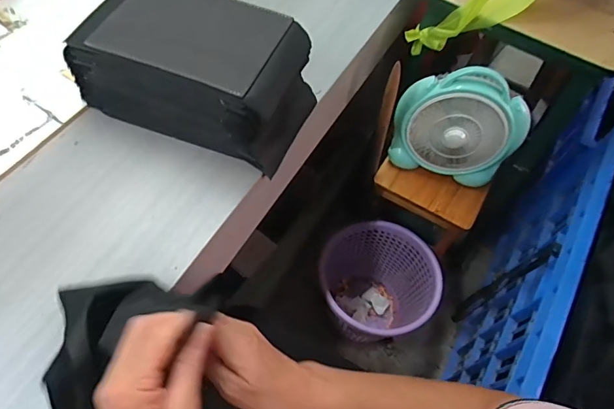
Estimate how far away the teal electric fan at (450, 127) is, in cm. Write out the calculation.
Edge pixels: (393, 124), (531, 124)
Physical size: about 27.5 cm
Size in the image = 531 - 393 = 138 px
Focal length: about 430 px
Depth = focal length * physical size / size in the image = 430 * 27.5 / 138 = 85.7 cm
